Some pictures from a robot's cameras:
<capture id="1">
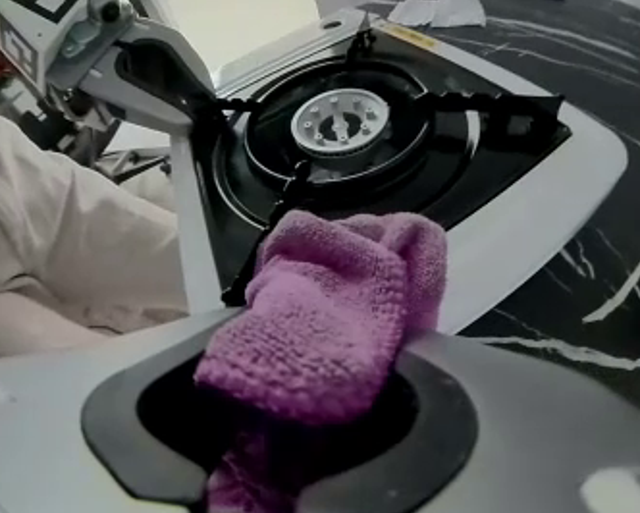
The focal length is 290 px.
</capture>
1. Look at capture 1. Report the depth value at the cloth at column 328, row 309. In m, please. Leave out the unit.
0.080
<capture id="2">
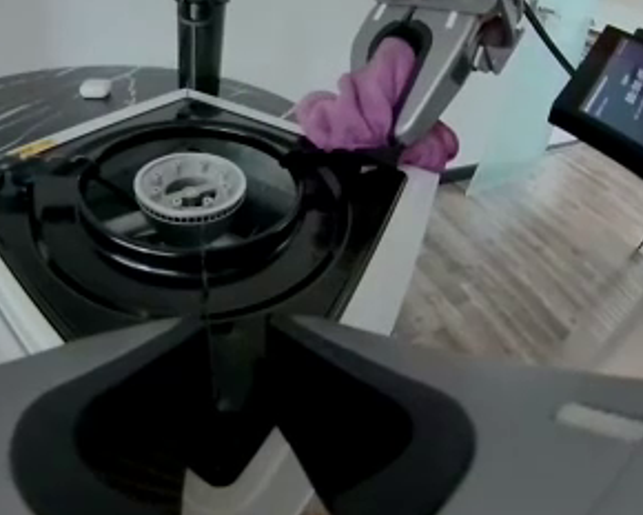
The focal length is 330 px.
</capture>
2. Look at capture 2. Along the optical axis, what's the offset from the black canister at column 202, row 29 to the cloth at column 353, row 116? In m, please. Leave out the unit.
-0.177
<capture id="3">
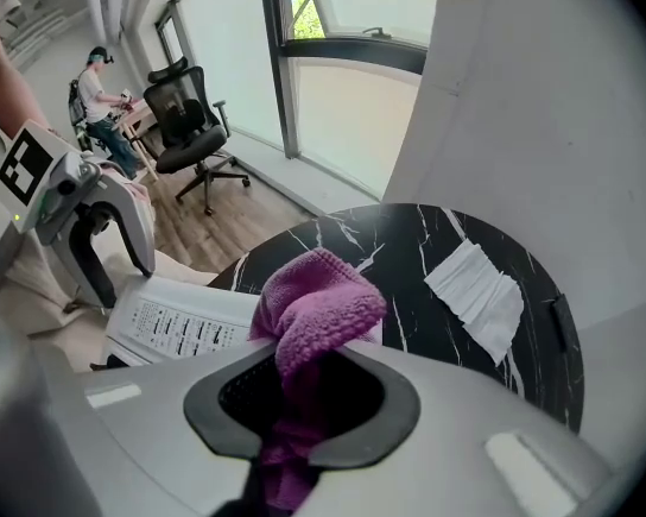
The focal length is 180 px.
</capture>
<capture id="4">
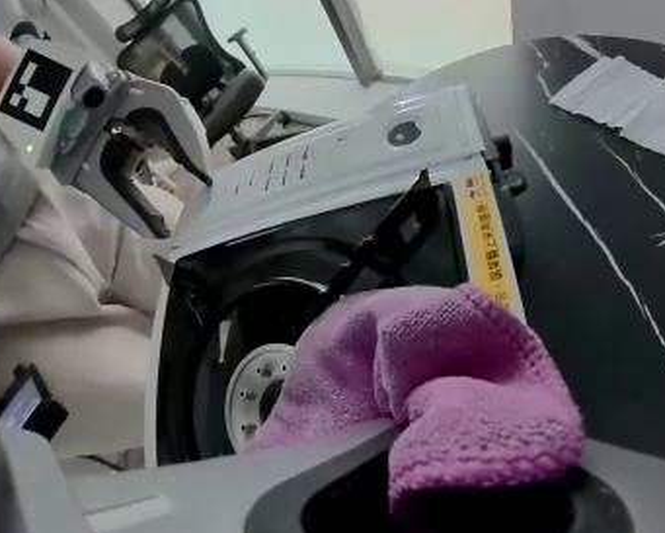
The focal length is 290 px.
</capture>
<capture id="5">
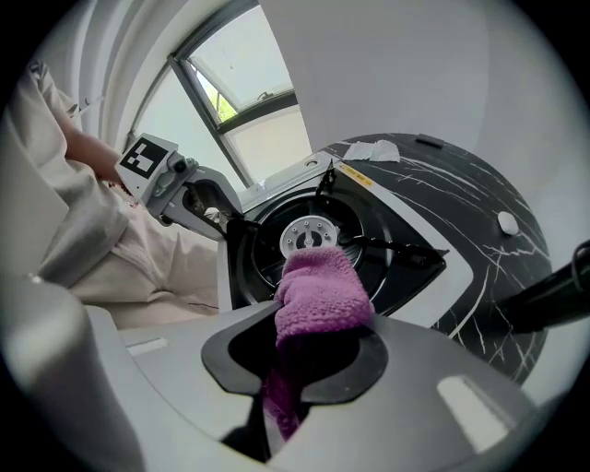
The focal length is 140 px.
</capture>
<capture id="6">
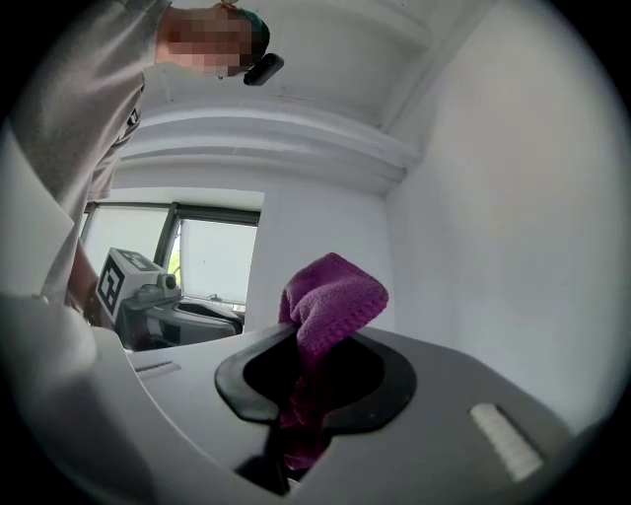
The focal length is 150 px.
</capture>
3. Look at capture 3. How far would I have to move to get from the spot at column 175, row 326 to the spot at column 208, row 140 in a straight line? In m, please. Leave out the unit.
1.365
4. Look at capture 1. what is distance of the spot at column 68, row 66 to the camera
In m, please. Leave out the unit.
0.144
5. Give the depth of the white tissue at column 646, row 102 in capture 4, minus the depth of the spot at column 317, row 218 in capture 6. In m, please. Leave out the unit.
-0.821
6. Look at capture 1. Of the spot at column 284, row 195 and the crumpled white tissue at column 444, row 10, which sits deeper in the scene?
crumpled white tissue at column 444, row 10
